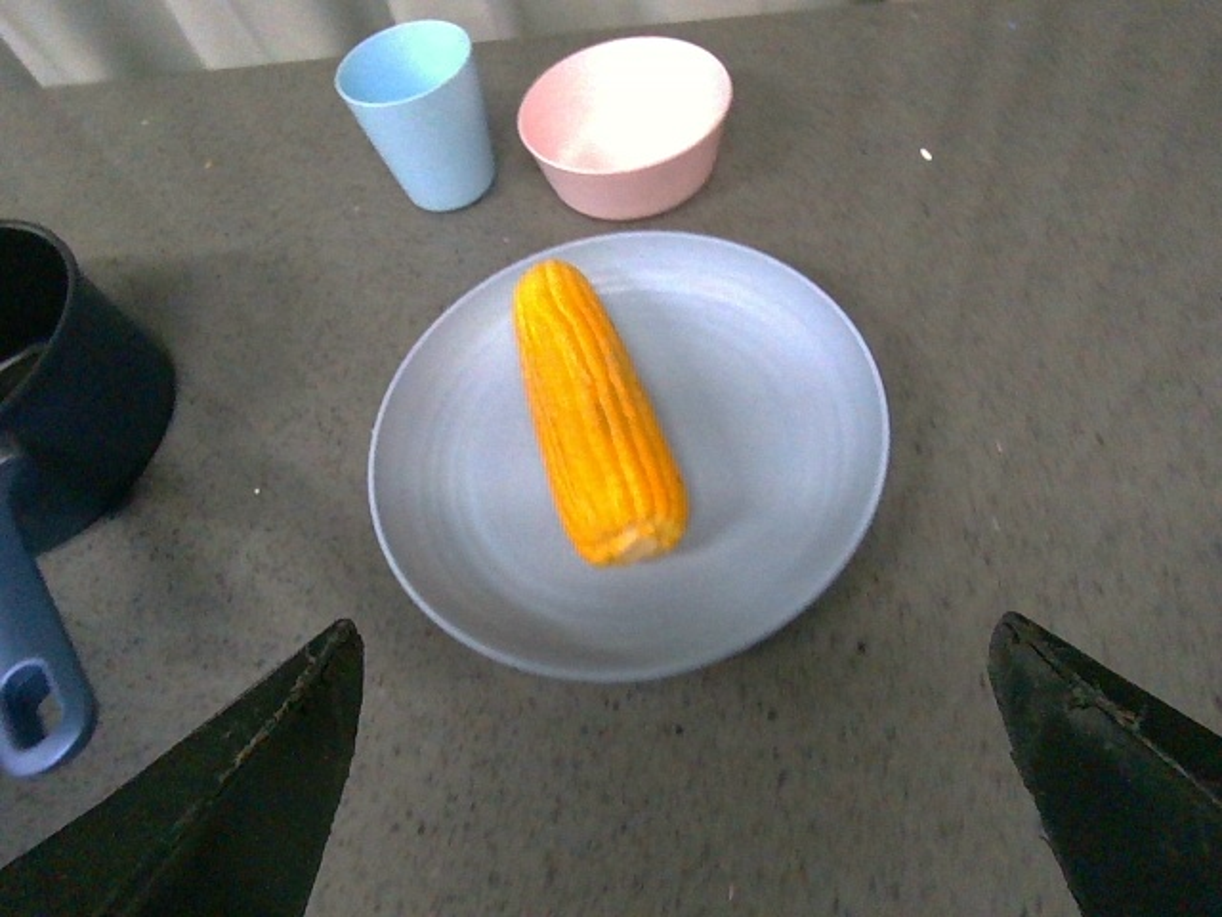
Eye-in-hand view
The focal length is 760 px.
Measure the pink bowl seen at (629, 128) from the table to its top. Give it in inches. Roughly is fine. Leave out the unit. 2
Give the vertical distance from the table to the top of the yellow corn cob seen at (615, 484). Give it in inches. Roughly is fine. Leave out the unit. 2
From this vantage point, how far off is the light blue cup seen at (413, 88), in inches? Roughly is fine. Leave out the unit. 17
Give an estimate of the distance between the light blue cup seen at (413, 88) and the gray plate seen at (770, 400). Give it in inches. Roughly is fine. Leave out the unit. 11
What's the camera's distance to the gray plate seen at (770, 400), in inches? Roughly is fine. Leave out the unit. 14
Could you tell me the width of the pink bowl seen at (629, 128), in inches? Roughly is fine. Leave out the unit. 4
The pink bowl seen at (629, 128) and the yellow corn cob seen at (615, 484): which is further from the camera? pink bowl
